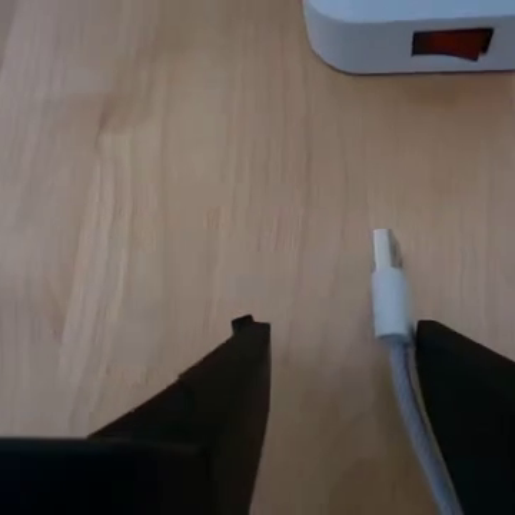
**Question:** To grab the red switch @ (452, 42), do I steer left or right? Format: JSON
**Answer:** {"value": "right"}

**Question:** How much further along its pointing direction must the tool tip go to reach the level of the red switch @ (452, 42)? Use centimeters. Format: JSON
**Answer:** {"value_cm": 5.1}

